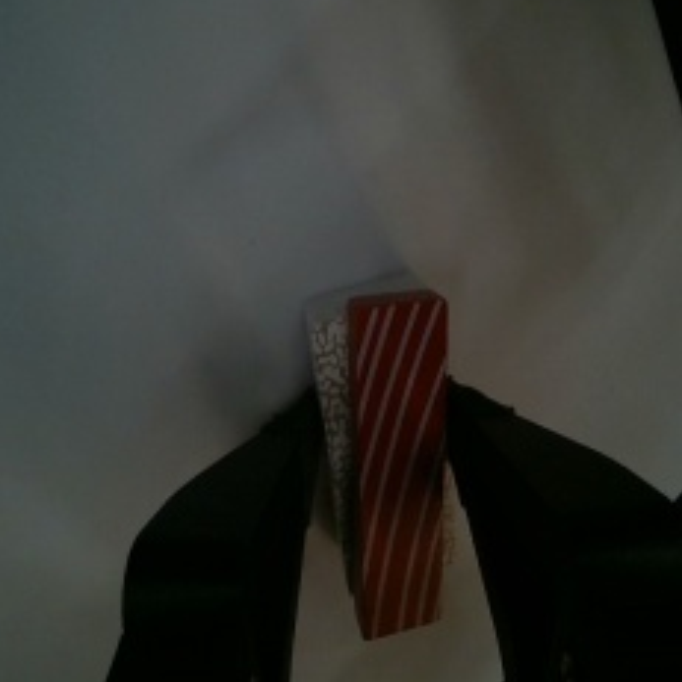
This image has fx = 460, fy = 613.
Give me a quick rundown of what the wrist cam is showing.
Two black gripper fingers are on either side of a red block with pale diagonal stripes. Behind it is a whitish piece with a speckled pattern on its side. The background is a plain pale surface, and the image is dim.
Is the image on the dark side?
Yes, the lighting is quite dim.
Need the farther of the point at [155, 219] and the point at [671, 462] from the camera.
the point at [671, 462]
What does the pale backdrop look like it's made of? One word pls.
Fabric
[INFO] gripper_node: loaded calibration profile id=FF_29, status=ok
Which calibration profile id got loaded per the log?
The loaded calibration profile id is FF_29.
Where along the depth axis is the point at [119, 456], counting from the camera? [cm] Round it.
15cm
